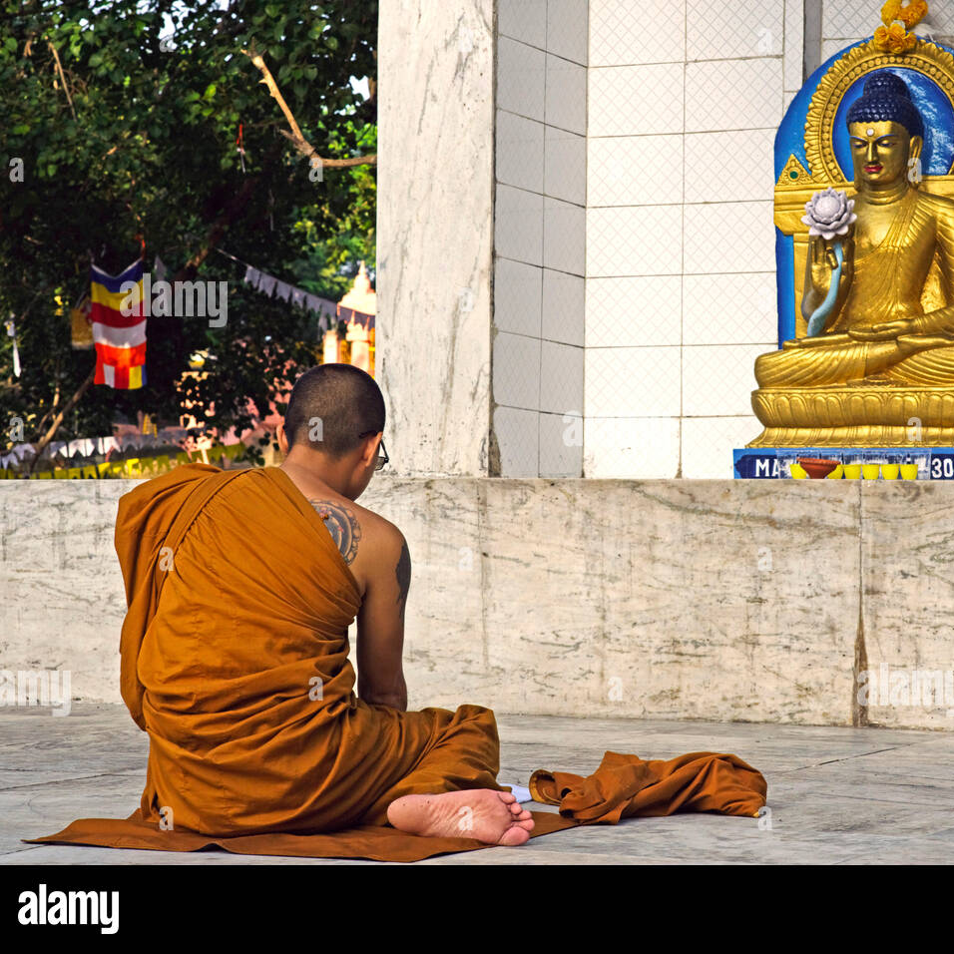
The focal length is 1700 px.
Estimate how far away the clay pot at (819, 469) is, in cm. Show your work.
Endpoints: (797, 460), (840, 464)
Actual size ≈ 25.0 cm
Size in the image = sqrt((840 - 797)^2 + (464 - 460)^2) = 43 px
Distance = focal length * actual size / size in the image = 1700 * 25.0 / 43 = 988.4 cm
